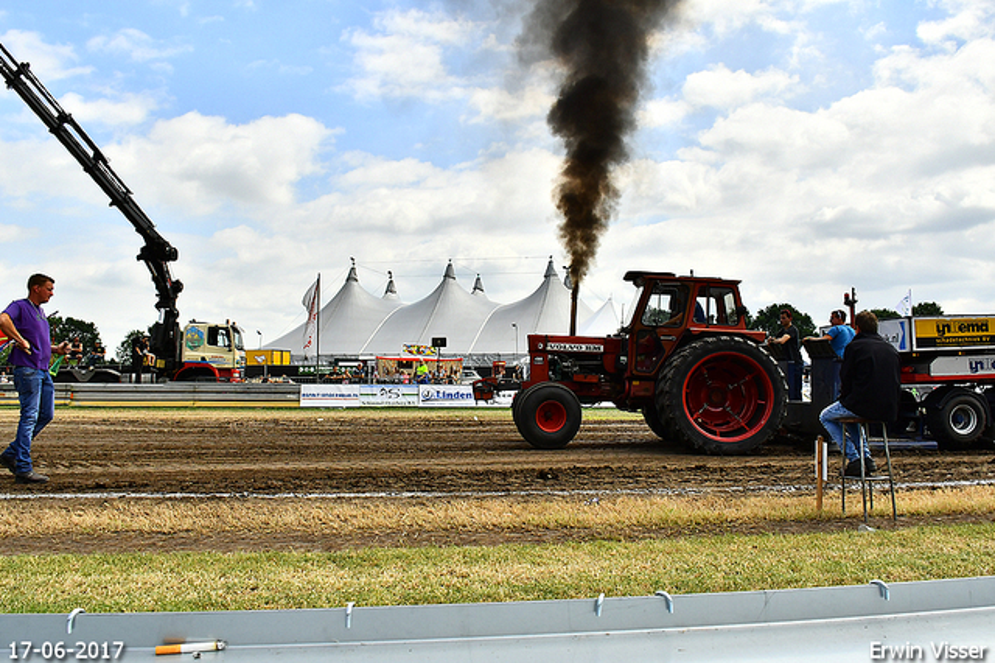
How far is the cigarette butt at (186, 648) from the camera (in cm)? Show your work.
Edge pixels: (155, 650), (225, 647)
True size ≈ 26.0 cm
Apparent size = √((225 - 155)² + (650 - 647)²) = 70 px
Focal length ≈ 700 px
Depth = focal length × true size / apparent size = 700 × 26.0 / 70 = 260.0 cm
